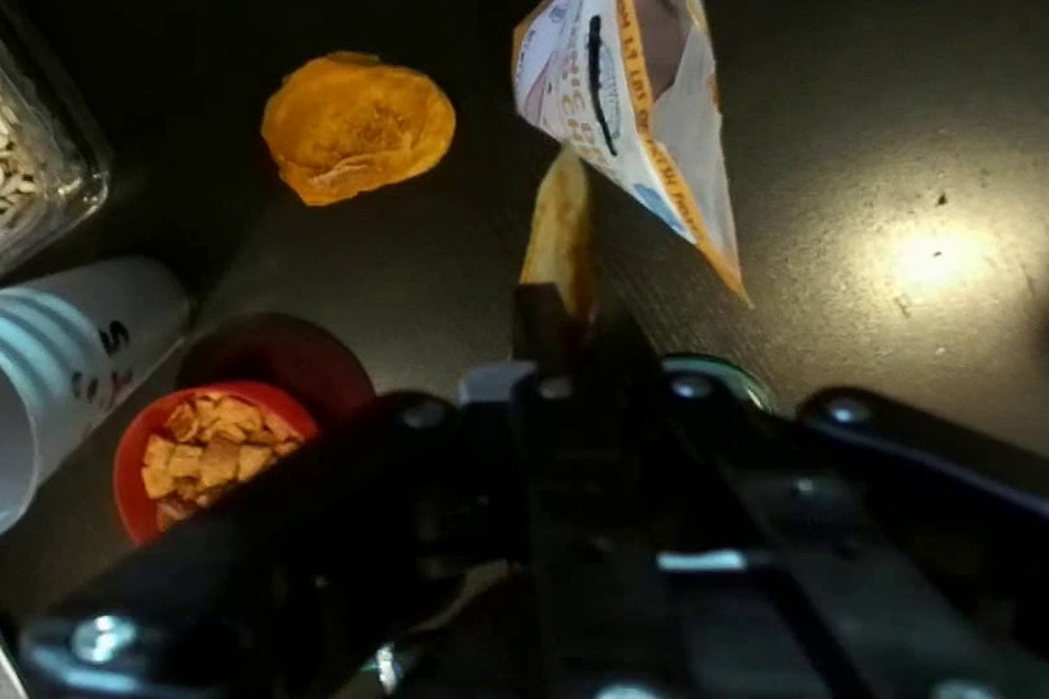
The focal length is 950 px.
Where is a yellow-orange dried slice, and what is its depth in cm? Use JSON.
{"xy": [357, 124], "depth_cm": 48.5}
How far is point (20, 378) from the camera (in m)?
0.365
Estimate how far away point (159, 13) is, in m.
0.502
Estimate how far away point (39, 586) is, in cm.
60.3
